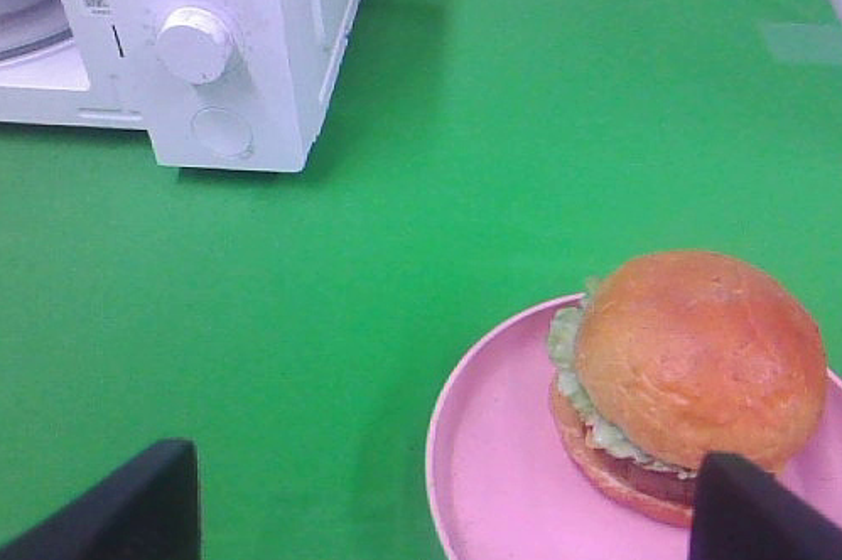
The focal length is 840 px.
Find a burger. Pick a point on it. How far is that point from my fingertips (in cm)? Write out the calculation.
Where the fingertips would meet: at (456, 504), depth ≈ 12.0 cm
Burger: at (687, 356), depth ≈ 33.9 cm
Ahead = object depth − fingertip depth = 33.9 − 12.0 = 21.9 cm
Right of the fingertips ≈ 9.3 cm
Down from the fingertips ≈ -0.3 cm
Total distance = √(ahead² + right² + down²) = √(21.9² + 9.3² + (-0.3)²) = 23.8 cm
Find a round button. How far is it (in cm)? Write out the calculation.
Position in the image: (193, 46)
Edges: (179, 77), (211, 12)
Span in pixels = √((211 − 179)² + (77 − 12)²) = 72 px
True span ≈ 3.9 cm
Distance from the camera = focal length × true span / span in pixels = 840 × 3.9 / 72 = 45.5 cm
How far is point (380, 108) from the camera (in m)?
0.592
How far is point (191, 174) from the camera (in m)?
0.544
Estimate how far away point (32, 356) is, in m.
0.444
